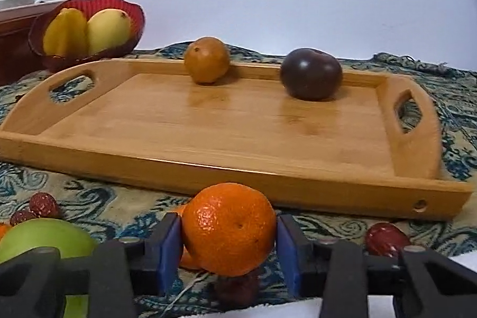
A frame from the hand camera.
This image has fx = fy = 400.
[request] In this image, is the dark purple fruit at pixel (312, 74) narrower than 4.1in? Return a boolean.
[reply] true
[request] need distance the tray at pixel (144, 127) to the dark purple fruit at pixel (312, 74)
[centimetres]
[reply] 17.1cm
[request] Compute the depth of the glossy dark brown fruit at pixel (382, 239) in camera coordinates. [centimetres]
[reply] 19.3cm
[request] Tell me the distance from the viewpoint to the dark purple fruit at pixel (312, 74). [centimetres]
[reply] 38.6cm
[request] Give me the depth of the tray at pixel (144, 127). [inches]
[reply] 13.6in
